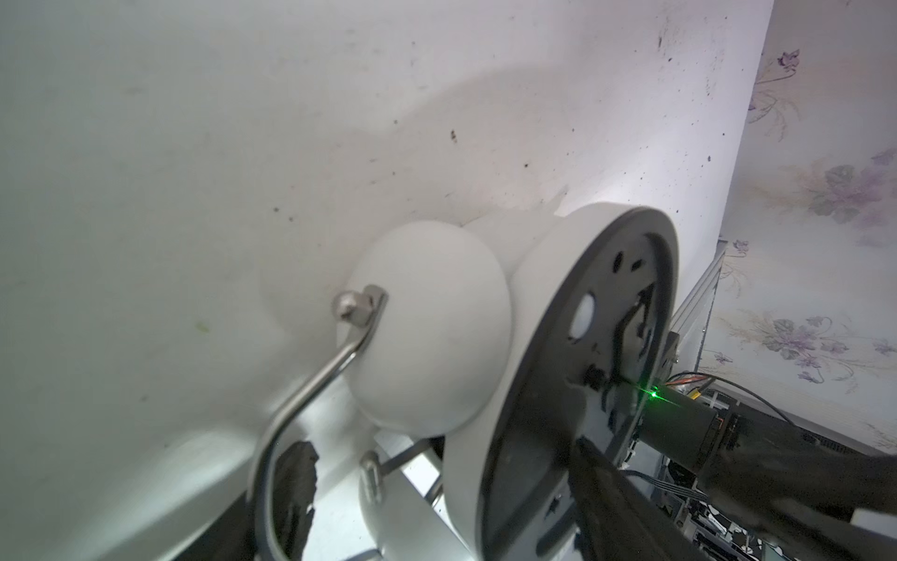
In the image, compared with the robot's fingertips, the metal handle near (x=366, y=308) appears higher.
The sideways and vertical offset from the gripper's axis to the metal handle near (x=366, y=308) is 18 millimetres to the left and 49 millimetres up.
